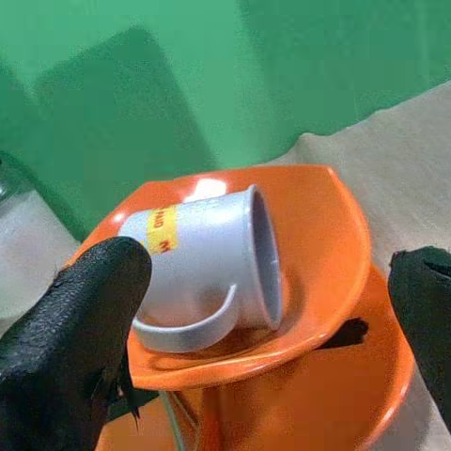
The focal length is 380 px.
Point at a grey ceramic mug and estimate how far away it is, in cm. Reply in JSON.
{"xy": [207, 257], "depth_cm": 19.7}
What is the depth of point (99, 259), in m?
0.083
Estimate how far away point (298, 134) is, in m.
0.402
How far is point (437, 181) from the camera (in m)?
0.307
